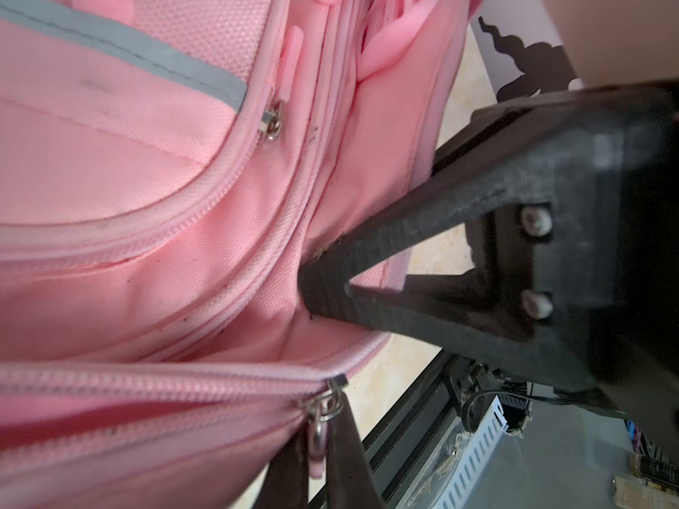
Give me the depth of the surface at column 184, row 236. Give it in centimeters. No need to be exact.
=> 9 cm.
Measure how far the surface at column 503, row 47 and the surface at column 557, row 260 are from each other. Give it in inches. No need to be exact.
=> 25 in.
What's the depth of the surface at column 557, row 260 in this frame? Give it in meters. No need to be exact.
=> 0.08 m.
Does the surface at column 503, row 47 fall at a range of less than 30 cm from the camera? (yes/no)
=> No.
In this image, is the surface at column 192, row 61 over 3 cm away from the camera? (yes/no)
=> Yes.
